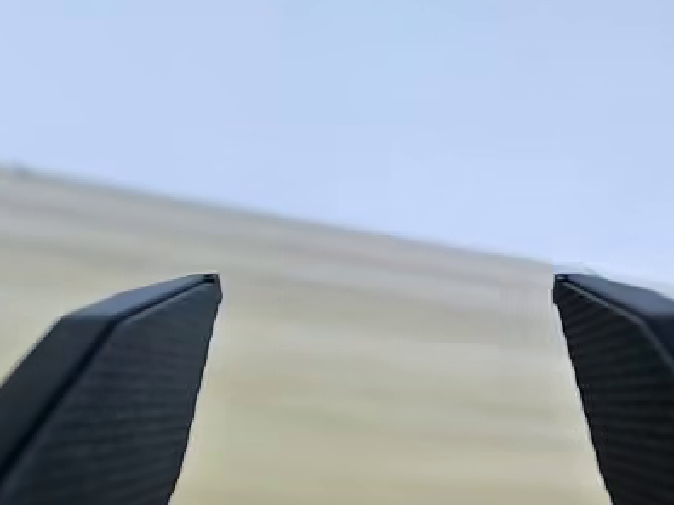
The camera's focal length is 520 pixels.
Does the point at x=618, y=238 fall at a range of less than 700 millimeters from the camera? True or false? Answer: true
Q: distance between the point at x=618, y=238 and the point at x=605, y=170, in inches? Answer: Approximately 3.3 inches.
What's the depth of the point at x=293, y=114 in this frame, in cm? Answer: Its depth is about 52.2 centimeters.
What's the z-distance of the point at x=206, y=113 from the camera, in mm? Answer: Depth: 519 millimeters.
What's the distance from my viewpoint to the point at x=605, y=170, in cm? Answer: About 53.6 centimeters.
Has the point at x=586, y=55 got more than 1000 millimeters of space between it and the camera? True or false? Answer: false
